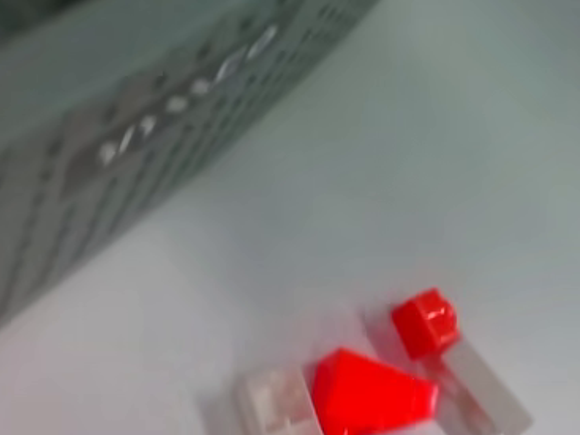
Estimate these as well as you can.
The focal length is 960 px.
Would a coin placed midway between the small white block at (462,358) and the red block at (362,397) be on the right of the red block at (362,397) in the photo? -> yes
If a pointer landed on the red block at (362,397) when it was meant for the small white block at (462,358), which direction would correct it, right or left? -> right
